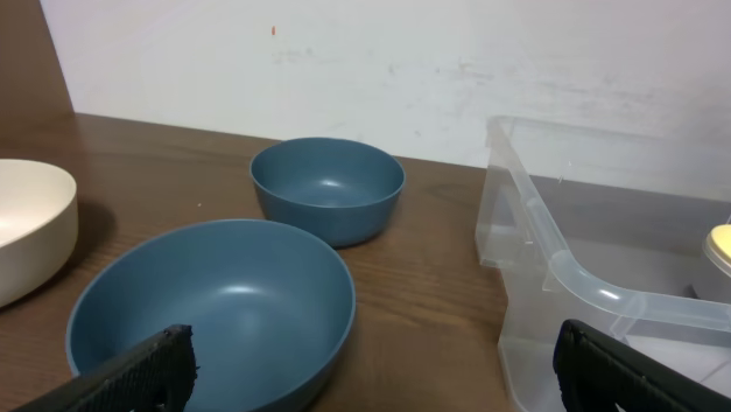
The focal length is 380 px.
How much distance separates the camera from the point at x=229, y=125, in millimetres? 613 mm
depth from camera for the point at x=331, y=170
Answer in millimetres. 481 mm
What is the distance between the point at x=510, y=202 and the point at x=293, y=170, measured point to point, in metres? 0.266 m
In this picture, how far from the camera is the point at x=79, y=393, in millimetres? 63 mm
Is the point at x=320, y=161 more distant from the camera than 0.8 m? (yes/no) No
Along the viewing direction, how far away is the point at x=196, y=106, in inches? 23.7 in
